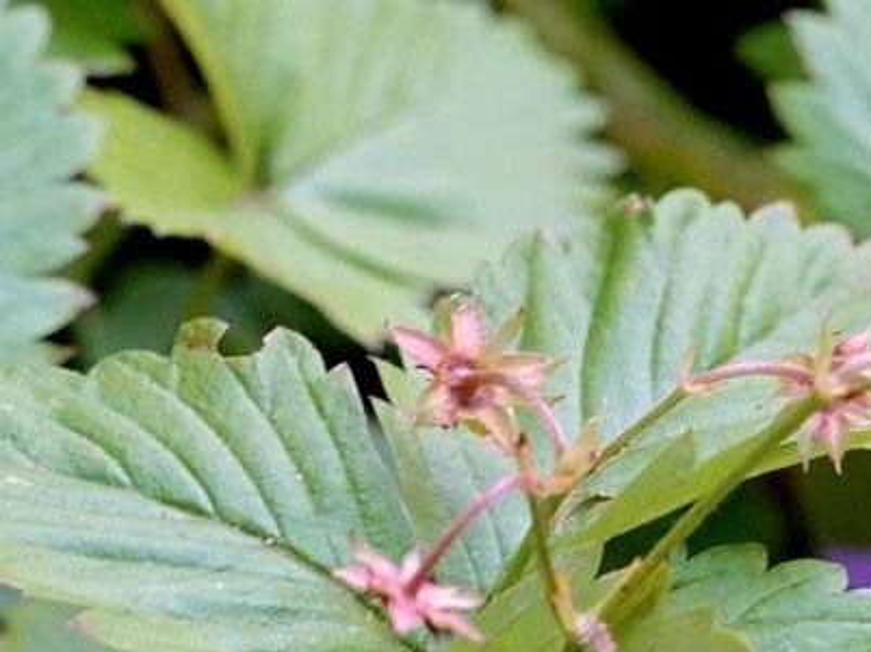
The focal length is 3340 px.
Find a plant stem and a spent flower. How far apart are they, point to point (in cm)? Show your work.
Plant stem: at (609, 614), depth ≈ 22.3 cm
Spent flower: at (479, 377), depth ≈ 22.2 cm
Offset in the image plane ≈ 1.8 cm
Depth offset = 22.3 - 22.2 = 0.1 cm
Straight-line distance = sqrt(offset in the image plane^2 + depth offset^2) = sqrt(1.8^2 + 0.1^2) = 1.8 cm
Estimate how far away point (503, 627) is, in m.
0.223
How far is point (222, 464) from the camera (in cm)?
24.1
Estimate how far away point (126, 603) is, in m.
0.227
